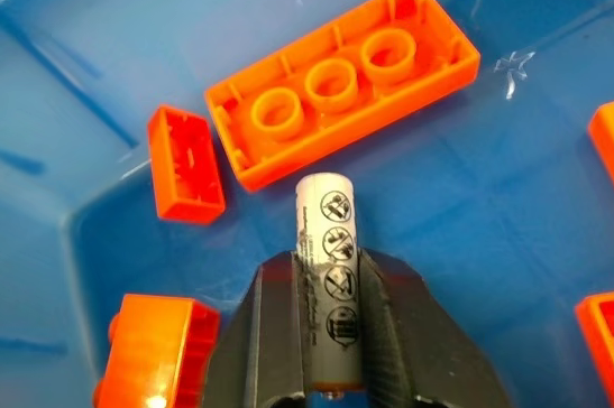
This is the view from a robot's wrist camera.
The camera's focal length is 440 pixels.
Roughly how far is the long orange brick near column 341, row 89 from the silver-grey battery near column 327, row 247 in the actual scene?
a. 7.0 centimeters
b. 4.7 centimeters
b.

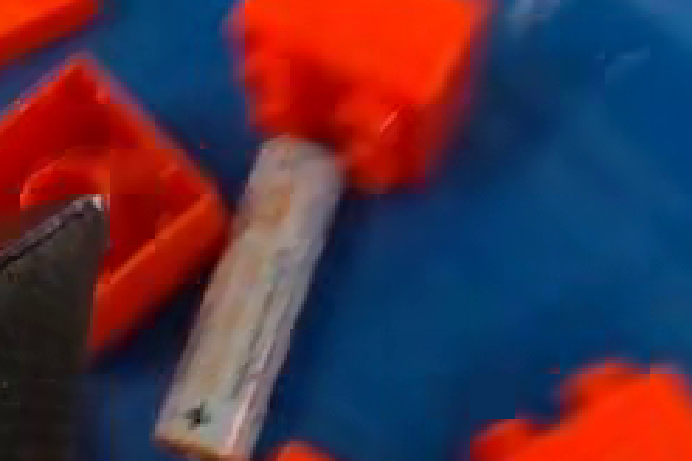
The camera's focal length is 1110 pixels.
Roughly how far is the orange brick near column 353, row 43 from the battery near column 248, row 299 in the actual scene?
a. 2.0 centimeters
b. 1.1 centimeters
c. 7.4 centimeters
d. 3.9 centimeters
d.

